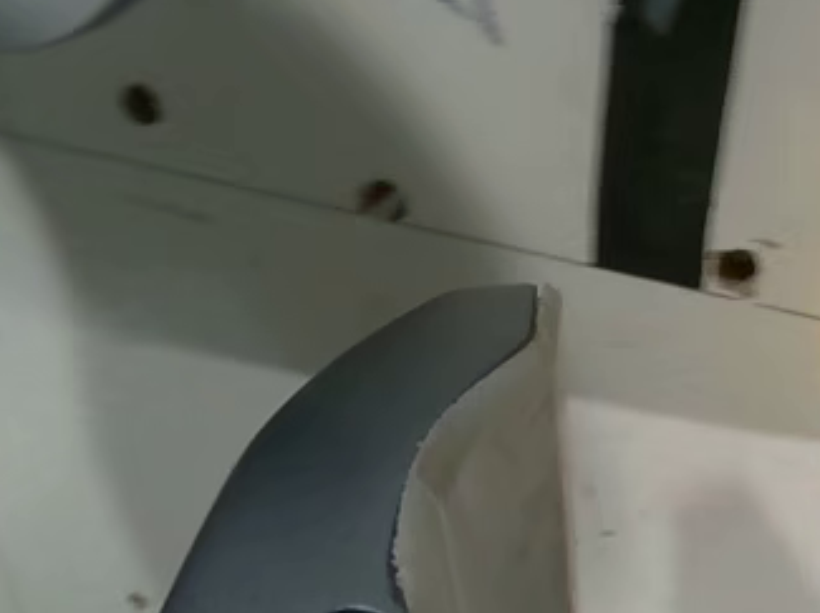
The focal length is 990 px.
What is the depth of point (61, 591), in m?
0.294
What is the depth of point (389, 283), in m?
0.190
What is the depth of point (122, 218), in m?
0.203
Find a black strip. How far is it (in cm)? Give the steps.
Pixel: (682, 64)
Endpoints: (615, 21), (735, 36)
Apparent size = sqrt((735 - 615)**2 + (36 - 21)**2) = 121 px
True size ~ 1.8 cm
Distance = focal length * true size / apparent size = 990 * 1.8 / 121 = 14.7 cm
